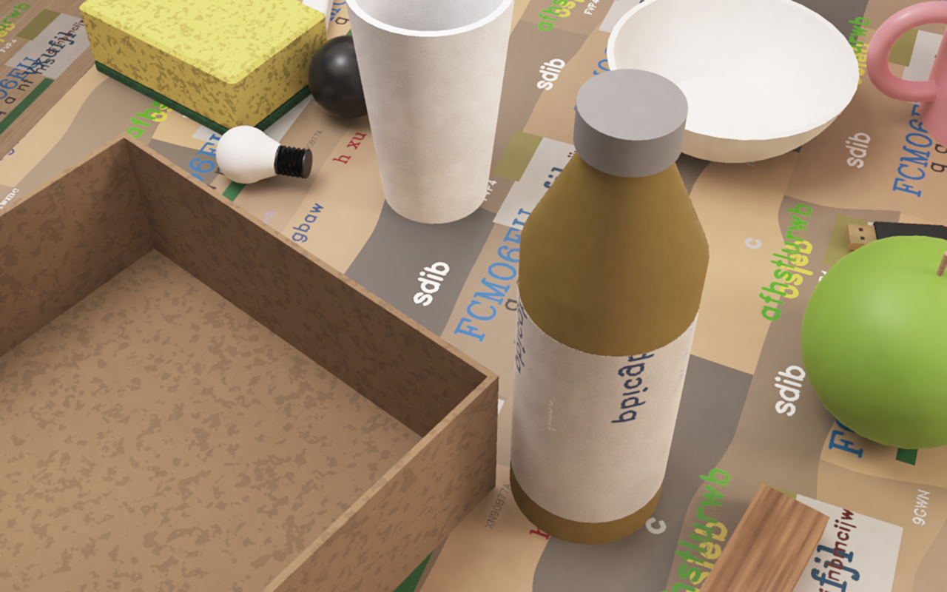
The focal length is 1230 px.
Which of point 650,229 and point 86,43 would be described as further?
point 86,43

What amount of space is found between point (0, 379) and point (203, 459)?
0.309ft

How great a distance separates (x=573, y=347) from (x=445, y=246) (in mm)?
187

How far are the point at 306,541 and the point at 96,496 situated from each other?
0.266 ft

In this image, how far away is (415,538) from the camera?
1.392 ft

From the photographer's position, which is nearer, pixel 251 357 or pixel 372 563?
pixel 372 563

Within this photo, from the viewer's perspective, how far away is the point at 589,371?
37.2 centimetres

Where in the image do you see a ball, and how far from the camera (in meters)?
(337, 78), 0.574 meters

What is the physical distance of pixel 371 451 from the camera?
18.42 inches

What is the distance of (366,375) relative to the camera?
0.473m

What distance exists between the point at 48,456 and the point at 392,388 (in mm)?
133

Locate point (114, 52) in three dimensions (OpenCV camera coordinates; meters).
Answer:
(-0.176, -0.119, 0.605)

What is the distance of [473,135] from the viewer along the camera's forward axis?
517 millimetres

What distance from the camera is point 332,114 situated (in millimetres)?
591

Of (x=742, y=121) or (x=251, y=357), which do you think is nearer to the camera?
(x=251, y=357)

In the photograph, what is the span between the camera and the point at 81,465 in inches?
18.24

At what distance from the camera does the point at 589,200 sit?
341 mm

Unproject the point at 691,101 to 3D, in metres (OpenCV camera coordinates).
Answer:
(0.107, -0.095, 0.606)

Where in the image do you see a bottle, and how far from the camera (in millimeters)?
(606, 315), 352 millimeters
